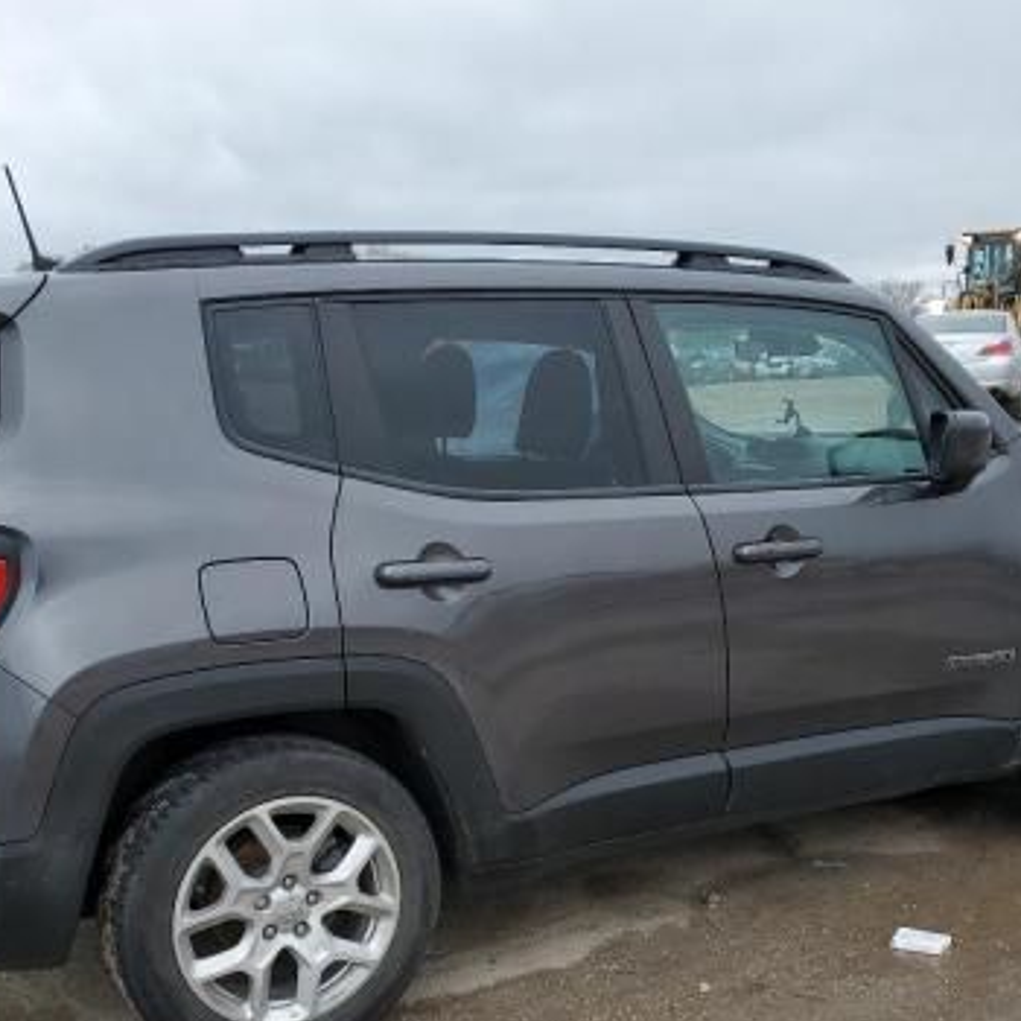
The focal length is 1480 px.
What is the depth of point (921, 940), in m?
3.998
